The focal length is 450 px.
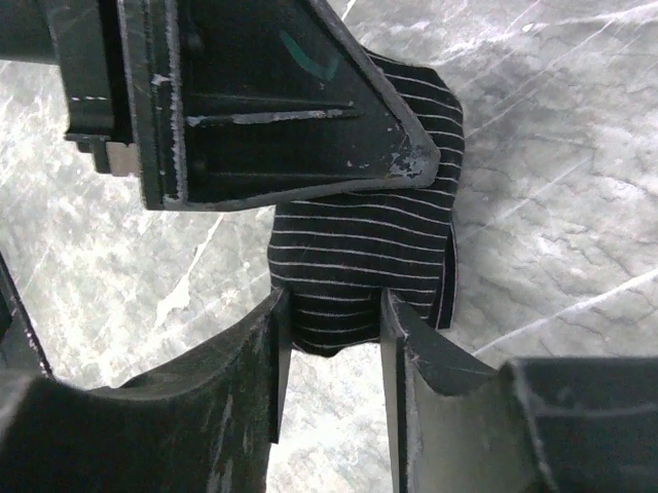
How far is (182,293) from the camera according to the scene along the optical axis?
25.7 cm

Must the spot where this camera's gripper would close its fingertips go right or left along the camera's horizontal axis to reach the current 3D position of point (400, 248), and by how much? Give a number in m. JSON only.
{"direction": "right", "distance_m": 0.020}

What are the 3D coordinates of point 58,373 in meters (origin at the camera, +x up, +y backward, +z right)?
(-0.089, -0.323, -0.190)

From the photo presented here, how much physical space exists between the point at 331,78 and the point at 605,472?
4.27 inches

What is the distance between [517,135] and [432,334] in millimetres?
96

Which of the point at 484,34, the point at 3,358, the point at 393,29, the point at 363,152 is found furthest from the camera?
the point at 3,358

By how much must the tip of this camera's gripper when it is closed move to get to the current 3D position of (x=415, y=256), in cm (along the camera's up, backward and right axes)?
(1.5, 0.0, 2.6)

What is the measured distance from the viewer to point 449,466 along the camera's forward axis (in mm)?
61

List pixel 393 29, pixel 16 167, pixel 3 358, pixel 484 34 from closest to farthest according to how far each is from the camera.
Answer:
pixel 484 34 → pixel 393 29 → pixel 3 358 → pixel 16 167

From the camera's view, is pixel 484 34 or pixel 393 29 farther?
pixel 393 29

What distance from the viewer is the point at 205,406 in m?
0.074

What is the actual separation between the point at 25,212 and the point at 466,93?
37.2 centimetres

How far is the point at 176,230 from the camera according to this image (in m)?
0.265

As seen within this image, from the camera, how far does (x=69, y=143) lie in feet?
1.157

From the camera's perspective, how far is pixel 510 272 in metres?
0.156

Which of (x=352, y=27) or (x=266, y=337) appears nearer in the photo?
(x=266, y=337)

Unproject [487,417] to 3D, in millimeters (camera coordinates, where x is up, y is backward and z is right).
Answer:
(-17, -45, 16)

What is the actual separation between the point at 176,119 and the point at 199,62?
0.060ft

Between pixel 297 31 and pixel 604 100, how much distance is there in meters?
0.107

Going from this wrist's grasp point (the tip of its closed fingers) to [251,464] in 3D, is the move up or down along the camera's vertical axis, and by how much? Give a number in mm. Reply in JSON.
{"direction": "down", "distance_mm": 33}

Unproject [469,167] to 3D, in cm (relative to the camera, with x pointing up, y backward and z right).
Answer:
(3.0, -16.9, 5.4)

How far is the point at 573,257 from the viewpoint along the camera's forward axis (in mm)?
145

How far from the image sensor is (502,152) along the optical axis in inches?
6.39

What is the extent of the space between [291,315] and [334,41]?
3.35 inches

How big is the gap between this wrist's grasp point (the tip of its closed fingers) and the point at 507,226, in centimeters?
6.7

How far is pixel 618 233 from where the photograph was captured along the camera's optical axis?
138 mm
